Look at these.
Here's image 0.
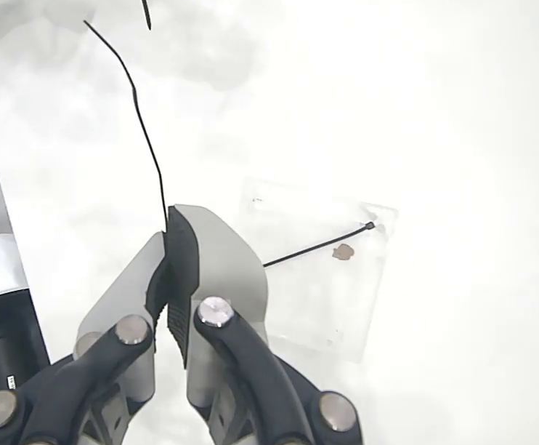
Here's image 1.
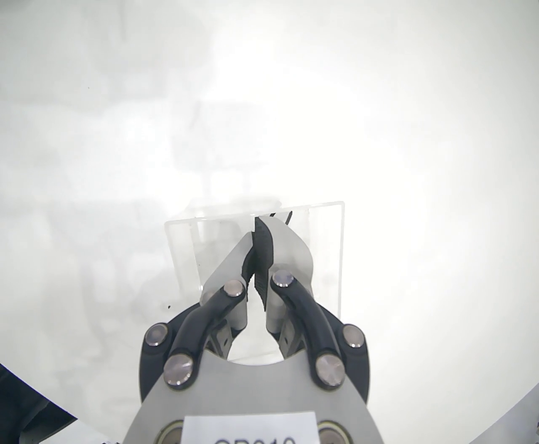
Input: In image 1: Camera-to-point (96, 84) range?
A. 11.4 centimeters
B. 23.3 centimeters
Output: A.
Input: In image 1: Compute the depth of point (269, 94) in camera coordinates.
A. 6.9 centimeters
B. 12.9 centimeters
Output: B.
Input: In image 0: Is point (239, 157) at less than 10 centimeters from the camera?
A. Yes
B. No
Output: B.
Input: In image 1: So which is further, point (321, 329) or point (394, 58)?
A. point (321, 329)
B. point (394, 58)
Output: B.
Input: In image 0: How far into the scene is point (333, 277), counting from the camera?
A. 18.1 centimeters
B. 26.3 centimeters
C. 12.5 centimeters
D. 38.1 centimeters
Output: B.
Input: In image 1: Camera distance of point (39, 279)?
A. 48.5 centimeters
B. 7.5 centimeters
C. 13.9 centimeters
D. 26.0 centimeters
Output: C.
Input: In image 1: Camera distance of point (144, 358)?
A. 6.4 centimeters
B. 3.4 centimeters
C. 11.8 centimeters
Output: A.
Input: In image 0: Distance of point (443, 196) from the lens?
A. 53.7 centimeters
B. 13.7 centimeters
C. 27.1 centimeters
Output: C.
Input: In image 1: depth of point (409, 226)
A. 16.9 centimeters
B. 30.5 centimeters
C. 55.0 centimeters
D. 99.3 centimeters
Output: A.
